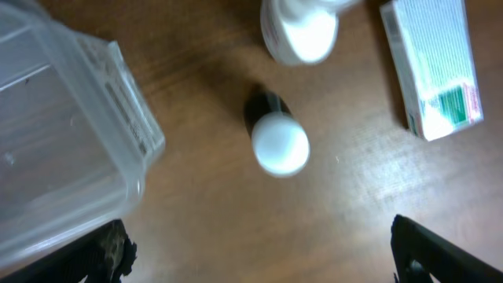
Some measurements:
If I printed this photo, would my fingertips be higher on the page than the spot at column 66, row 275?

yes

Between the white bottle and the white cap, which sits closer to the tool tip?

white cap

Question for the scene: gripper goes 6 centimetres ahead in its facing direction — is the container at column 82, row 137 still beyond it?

yes

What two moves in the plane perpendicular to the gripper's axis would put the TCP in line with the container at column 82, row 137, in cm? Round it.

left by 16, down by 3

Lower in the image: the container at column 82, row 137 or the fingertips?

the fingertips

